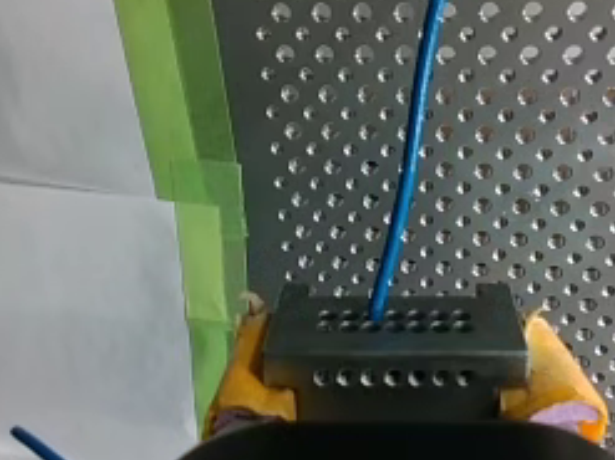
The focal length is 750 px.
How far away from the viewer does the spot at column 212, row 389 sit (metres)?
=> About 0.498 metres.
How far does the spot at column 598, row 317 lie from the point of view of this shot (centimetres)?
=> About 40.8 centimetres.
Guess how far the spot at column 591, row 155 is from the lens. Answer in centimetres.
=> About 36.9 centimetres.
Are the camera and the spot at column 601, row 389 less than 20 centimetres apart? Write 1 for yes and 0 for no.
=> 0
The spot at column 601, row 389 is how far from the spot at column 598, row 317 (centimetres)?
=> About 5.1 centimetres.
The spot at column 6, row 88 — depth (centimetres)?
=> About 42.7 centimetres.
